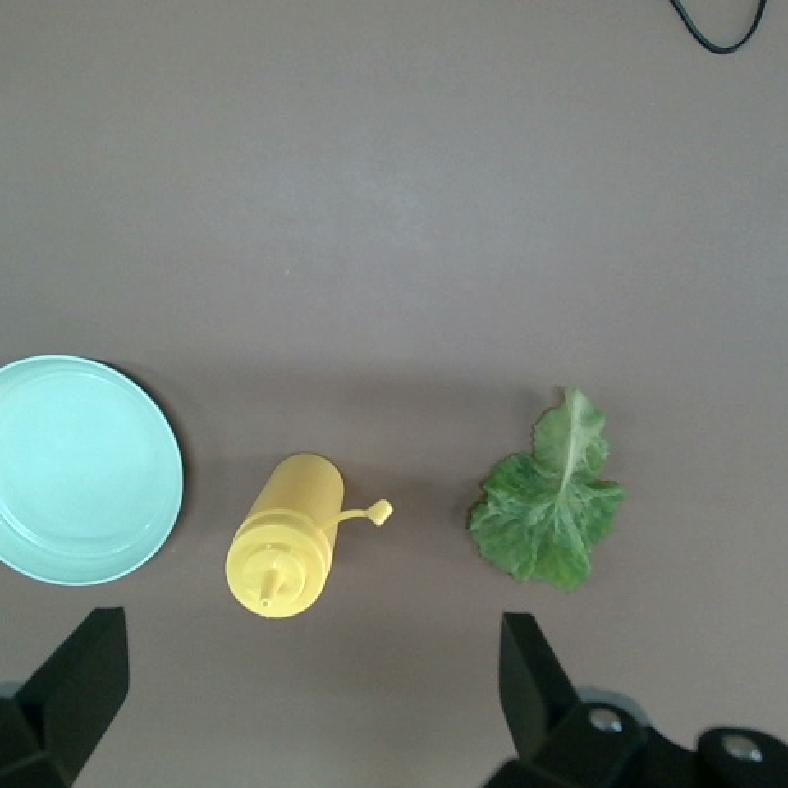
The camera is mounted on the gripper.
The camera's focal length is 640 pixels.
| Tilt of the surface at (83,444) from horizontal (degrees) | 1 deg |
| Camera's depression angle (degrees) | 80 deg |
